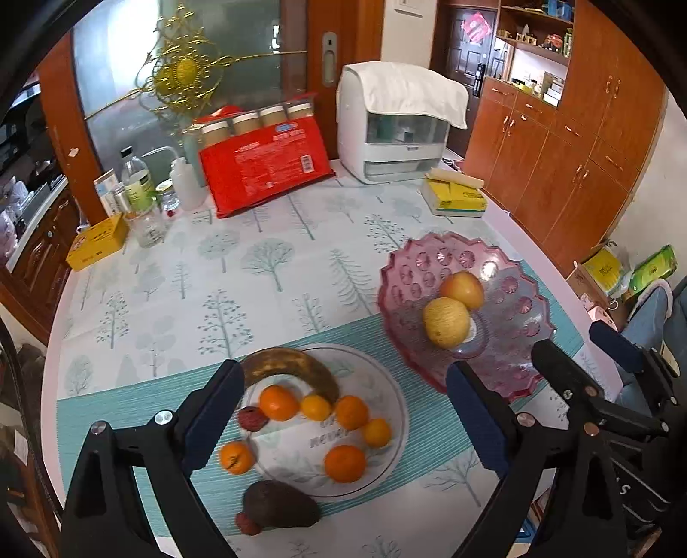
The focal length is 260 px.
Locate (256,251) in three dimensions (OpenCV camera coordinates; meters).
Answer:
(-0.153, -0.070, 0.454)

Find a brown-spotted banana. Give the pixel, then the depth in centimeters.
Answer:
(292, 365), 30.4 centimeters

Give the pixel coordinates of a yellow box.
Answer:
[99,242]

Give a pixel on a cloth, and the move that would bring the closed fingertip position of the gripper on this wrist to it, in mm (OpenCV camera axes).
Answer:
[411,89], offset (147, -456, 291)

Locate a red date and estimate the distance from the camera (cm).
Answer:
(251, 419), 25.9 cm

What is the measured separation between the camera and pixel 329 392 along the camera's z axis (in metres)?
0.292

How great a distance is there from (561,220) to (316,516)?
203.1 centimetres

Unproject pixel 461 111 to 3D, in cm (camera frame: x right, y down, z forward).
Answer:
(29.1, -43.7, 48.4)

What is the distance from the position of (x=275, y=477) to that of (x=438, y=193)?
1.897 feet

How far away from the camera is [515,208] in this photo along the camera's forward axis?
1686 mm

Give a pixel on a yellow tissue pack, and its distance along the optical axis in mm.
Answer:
(454, 195), 511 mm

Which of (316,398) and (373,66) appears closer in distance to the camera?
(316,398)

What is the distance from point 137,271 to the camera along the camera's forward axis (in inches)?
16.44

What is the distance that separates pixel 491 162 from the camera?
1742 mm

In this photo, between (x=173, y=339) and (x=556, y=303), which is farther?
(x=556, y=303)

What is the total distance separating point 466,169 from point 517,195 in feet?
1.964

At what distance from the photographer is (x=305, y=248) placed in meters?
0.462

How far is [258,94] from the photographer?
516 mm

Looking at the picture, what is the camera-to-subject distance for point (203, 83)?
41.6 cm

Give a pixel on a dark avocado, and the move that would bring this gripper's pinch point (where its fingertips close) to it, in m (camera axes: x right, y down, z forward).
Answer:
(279, 502), offset (-0.060, 0.169, 0.058)

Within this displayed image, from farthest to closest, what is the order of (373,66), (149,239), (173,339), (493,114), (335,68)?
1. (493,114)
2. (335,68)
3. (149,239)
4. (373,66)
5. (173,339)

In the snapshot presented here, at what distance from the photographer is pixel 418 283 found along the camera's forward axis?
0.386 m

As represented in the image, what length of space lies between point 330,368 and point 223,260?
27.3 cm
